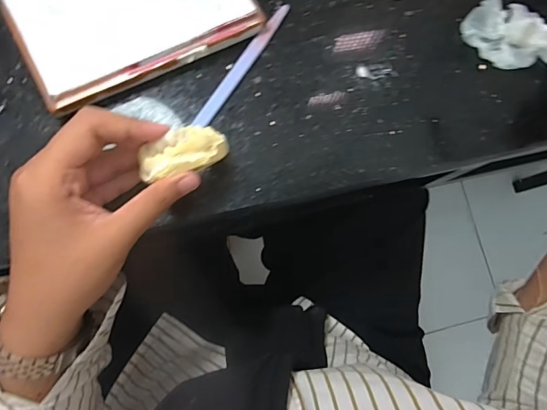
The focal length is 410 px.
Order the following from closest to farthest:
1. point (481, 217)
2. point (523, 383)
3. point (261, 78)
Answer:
point (261, 78), point (523, 383), point (481, 217)

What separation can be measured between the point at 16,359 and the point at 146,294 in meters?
0.236

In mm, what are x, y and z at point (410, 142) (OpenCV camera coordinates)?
(99, -45, 299)

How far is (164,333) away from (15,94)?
0.280 metres

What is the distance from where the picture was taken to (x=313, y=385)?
27.2 cm

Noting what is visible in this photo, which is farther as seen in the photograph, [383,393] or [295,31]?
[295,31]

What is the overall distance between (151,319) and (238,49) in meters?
0.305

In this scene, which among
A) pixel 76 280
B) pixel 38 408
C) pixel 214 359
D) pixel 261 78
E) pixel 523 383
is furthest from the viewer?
pixel 214 359

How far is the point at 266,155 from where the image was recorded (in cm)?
28.4

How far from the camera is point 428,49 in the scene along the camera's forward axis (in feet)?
1.028

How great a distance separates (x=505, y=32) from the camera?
1.040 ft

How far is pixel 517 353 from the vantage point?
1.077 feet

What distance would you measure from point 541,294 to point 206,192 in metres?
0.262

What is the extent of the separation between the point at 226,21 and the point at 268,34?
0.114 ft

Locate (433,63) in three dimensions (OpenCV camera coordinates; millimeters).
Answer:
(120, -107, 313)

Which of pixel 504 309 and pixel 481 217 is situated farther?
pixel 481 217

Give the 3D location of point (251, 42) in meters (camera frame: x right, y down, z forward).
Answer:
(-0.016, -0.116, 0.292)

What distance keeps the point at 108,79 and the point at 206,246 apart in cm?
24.1

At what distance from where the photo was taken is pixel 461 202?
1173mm

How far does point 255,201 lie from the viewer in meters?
0.276

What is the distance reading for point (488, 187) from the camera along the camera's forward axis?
3.742 ft

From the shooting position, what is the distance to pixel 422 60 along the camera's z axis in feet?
1.021

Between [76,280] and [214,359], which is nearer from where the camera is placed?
[76,280]
